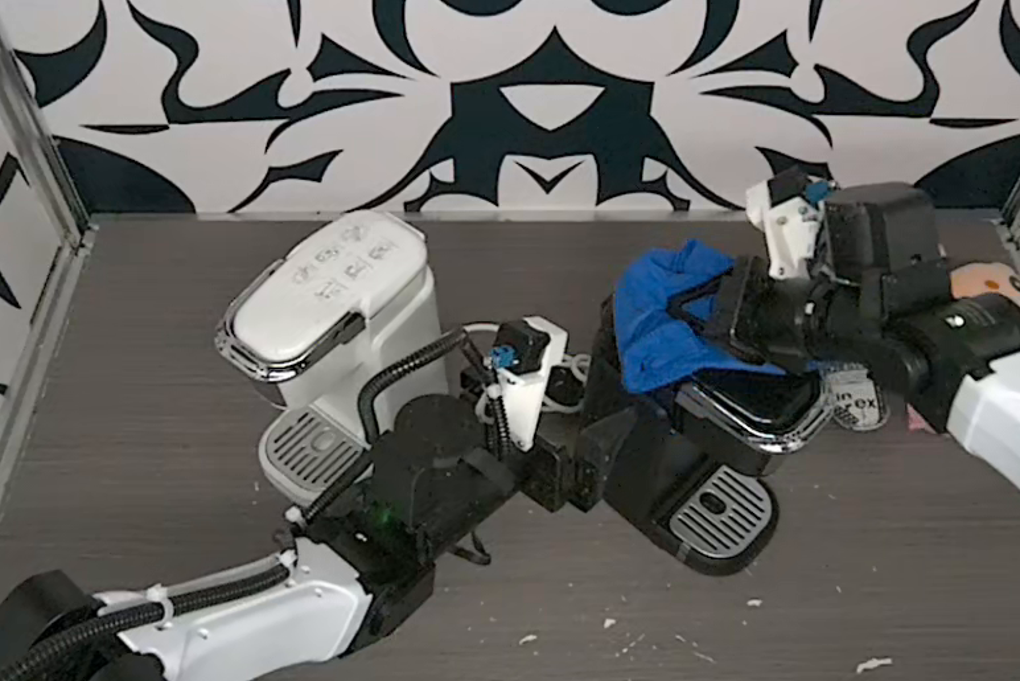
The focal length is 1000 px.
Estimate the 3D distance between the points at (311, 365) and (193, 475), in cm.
26.0
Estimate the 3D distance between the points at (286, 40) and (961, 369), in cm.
78.0
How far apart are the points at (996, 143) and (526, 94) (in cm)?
56.4
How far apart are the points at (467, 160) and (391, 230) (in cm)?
32.3
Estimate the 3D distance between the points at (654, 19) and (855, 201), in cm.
49.4
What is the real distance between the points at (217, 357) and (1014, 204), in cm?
98.4
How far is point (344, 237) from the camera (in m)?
0.883
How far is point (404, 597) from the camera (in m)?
0.649
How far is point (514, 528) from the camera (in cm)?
96.6
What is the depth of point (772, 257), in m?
0.730
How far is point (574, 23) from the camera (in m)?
1.059
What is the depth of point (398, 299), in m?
0.861
